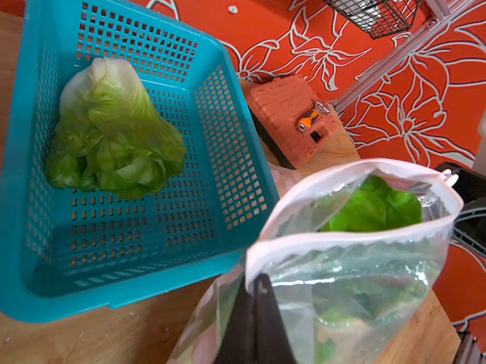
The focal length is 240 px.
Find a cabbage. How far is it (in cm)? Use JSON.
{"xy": [118, 149], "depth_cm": 24.6}
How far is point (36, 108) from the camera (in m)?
0.214
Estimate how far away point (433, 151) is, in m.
0.726
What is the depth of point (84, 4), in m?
0.318
